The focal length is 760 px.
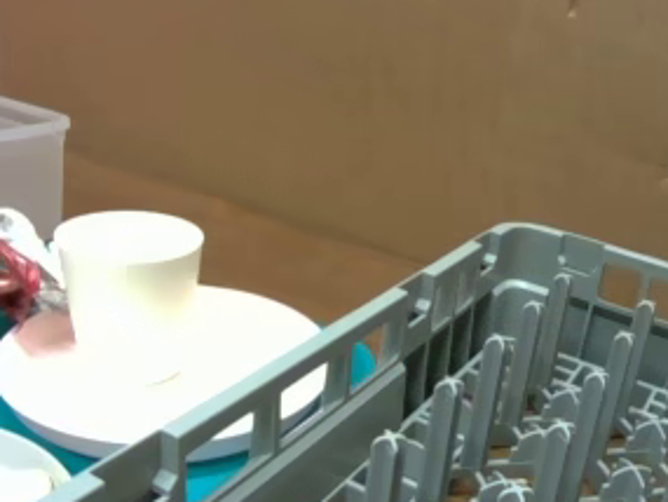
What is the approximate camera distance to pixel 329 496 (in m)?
0.360

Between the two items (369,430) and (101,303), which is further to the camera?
(101,303)

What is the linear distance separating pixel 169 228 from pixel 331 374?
0.562ft

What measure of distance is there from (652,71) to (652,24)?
0.109 feet

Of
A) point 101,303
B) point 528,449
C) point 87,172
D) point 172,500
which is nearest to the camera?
point 172,500

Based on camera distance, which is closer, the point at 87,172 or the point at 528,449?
the point at 528,449

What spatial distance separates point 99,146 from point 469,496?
2.256 ft

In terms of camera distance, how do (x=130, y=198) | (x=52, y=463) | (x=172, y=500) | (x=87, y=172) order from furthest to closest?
(x=87, y=172)
(x=130, y=198)
(x=52, y=463)
(x=172, y=500)

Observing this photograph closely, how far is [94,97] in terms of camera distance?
92.0 centimetres

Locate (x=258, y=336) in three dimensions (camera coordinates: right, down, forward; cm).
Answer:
(-4.7, 5.8, 52.1)

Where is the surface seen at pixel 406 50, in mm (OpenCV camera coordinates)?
(65, -172, 670)

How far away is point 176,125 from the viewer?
33.69 inches

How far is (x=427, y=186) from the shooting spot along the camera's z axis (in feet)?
2.257

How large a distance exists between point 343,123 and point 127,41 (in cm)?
28.1

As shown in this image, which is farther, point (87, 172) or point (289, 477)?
point (87, 172)

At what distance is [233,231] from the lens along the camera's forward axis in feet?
2.433

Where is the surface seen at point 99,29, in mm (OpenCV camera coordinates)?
(-243, -234, 892)

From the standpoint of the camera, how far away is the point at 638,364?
43.9 centimetres

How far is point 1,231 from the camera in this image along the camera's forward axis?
0.572 meters

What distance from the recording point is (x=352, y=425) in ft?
1.199

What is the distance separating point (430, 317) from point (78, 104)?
0.651 meters

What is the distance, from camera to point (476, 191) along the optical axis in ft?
2.165

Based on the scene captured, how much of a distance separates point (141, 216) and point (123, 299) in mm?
72
